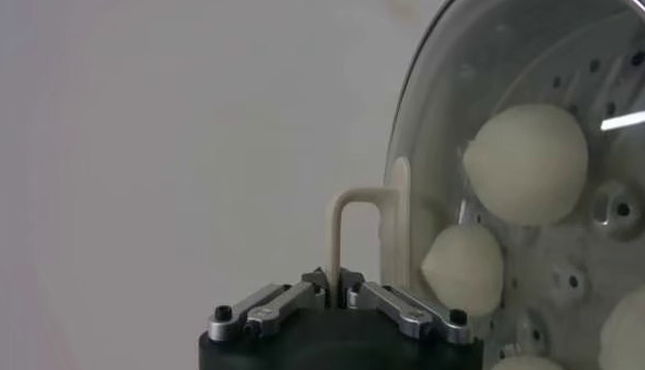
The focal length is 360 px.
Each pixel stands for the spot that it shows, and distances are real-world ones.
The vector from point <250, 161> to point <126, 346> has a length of 325 mm.
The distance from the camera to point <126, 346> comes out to 507 mm.
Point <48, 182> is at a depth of 499 mm.
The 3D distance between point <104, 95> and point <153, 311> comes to 325 mm.
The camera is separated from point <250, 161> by 533 mm.
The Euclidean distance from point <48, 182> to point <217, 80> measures 282 mm.
